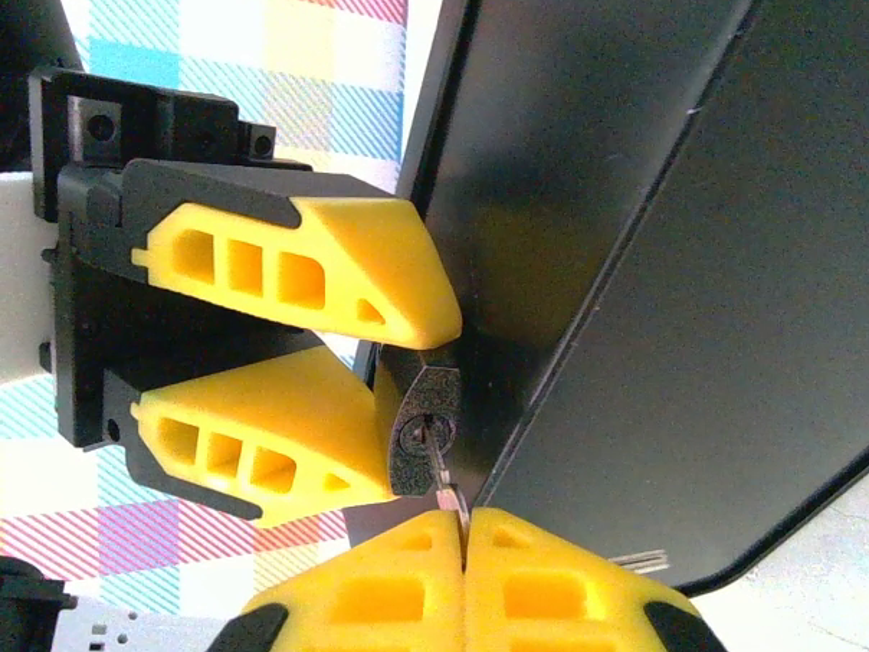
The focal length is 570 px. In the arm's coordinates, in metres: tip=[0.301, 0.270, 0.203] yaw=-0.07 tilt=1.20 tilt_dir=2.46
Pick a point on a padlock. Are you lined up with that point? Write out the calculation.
Padlock: pixel (420, 432)
Spot straight below the gripper: (562, 528)
Gap right in the picture ≈ -0.020 m
Gap up in the picture ≈ 0.017 m
Picture right, in the arm's axes = (cos(yaw), sin(yaw)) = (cos(-0.07), sin(-0.07)) = (0.998, -0.070)
Picture up, in the arm's axes = (-sin(yaw), cos(yaw)) = (0.070, 0.998)
Move = gap right × picture right + gap up × picture up = -0.020 × (0.998, -0.070) + 0.017 × (0.070, 0.998) = (-0.019, 0.018) m
New position = tip + move = (0.301, 0.270) + (-0.019, 0.018) = (0.282, 0.288) m
Length of the move = √((-0.019)² + 0.018²) = 0.026 m
Lined up (within 0.02 m)? 0.026 ≥ 0.02, so no
